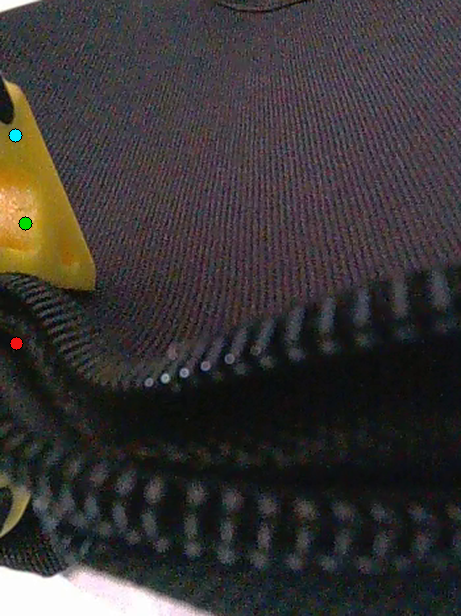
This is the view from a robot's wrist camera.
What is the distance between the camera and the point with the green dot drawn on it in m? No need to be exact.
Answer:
0.07 metres
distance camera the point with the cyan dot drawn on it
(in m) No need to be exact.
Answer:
0.07 metres
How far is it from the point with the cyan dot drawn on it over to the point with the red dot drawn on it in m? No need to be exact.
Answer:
0.03 metres
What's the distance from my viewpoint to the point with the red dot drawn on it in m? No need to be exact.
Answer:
0.07 metres
